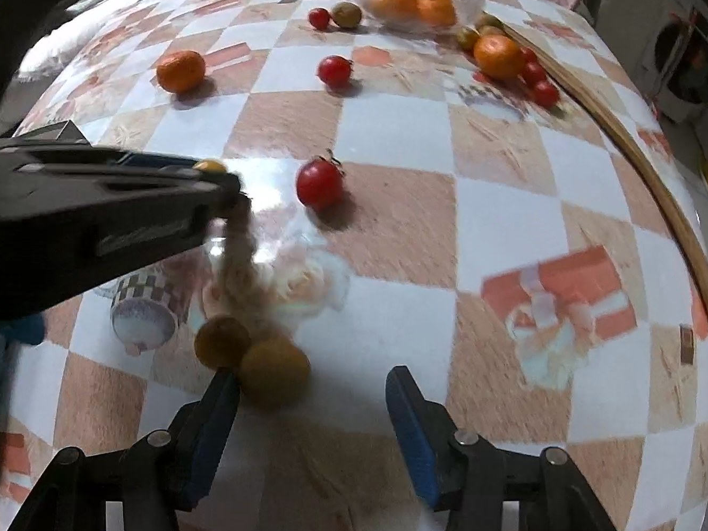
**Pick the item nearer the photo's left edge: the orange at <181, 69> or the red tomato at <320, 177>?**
The orange

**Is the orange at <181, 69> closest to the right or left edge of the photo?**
Left

